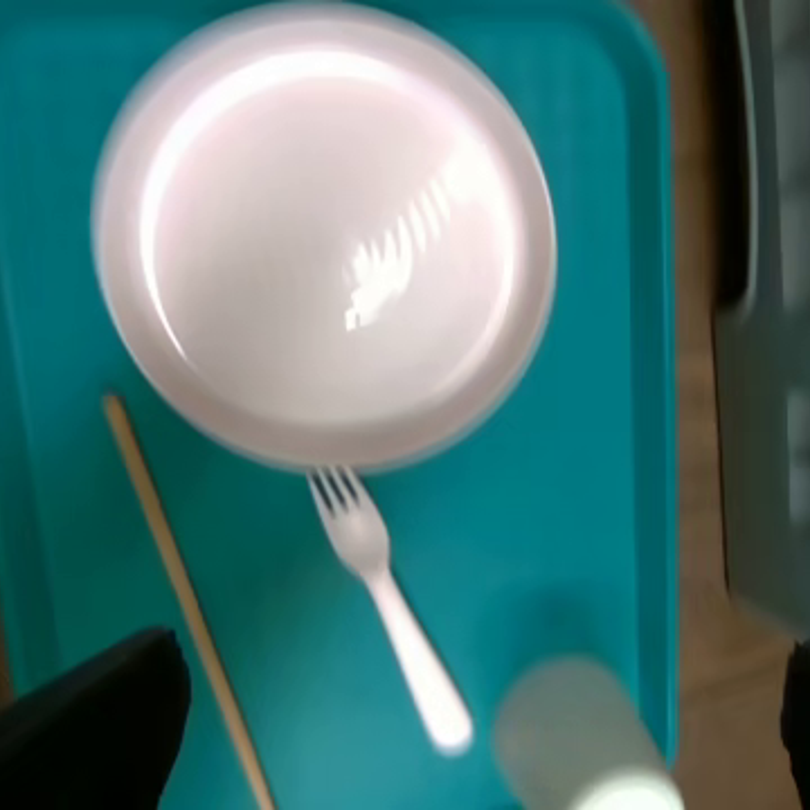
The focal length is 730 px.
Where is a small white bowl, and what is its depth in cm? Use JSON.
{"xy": [322, 223], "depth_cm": 31.5}
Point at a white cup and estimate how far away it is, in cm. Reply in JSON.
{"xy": [579, 757], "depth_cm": 31.5}
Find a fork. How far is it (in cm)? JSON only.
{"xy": [347, 509], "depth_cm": 33.2}
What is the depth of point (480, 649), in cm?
36.4
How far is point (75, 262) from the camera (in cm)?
30.0
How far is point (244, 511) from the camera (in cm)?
33.0
